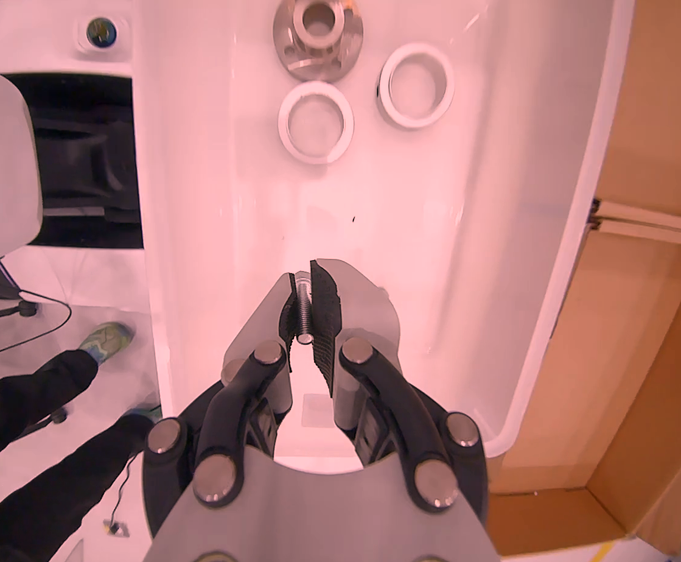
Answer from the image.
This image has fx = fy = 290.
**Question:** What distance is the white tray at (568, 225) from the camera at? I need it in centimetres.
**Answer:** 13.5

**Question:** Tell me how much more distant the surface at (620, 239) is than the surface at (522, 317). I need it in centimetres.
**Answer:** 8.0

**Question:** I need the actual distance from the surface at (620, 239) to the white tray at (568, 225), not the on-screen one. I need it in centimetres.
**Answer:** 17.3

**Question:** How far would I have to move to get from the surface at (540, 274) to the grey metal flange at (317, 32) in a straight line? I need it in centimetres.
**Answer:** 18.7

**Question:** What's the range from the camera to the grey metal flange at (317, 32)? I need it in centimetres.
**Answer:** 16.8

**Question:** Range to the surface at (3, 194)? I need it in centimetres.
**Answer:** 20.3

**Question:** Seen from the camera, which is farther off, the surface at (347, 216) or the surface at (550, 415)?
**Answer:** surface at (550, 415)

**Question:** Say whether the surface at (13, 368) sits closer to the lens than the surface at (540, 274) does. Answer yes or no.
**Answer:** no

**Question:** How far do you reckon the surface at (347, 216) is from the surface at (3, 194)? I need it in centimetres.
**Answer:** 26.7

